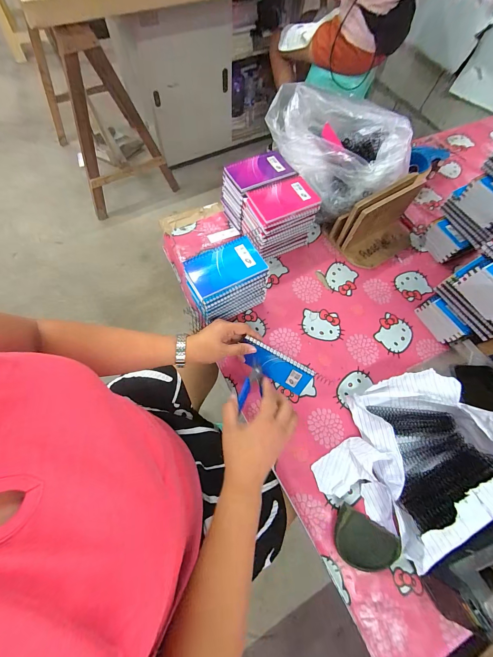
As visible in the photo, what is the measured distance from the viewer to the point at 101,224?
1.531 meters

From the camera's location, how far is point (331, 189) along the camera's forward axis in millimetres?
566

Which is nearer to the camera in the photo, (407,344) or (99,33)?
(407,344)

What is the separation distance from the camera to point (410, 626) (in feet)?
1.227

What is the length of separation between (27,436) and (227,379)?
1.200 feet

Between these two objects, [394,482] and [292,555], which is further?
[292,555]

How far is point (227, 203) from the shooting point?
0.622 metres

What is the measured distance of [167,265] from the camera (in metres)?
1.361

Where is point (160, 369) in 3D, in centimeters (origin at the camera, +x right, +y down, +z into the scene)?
(-18.7, 8.8, 57.6)

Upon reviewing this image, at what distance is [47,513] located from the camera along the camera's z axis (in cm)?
17.8

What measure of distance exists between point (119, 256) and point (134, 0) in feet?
3.142

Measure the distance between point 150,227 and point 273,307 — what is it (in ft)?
4.040

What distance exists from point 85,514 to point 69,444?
0.053 meters

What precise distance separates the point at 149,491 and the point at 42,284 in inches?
61.32

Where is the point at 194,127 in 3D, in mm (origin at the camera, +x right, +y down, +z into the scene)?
(-305, -1188, 1574)

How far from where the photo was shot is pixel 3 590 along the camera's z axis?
14.3 cm

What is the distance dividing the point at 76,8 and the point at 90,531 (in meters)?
1.421

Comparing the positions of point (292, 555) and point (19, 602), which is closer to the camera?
point (19, 602)

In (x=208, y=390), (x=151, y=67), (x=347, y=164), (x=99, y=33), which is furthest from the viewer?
(x=151, y=67)

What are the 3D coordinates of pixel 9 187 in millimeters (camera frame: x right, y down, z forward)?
(-1361, -811, 1531)

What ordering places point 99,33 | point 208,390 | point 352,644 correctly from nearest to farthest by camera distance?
point 208,390, point 352,644, point 99,33

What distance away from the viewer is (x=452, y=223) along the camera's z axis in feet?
1.947

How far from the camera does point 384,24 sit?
1.012 m
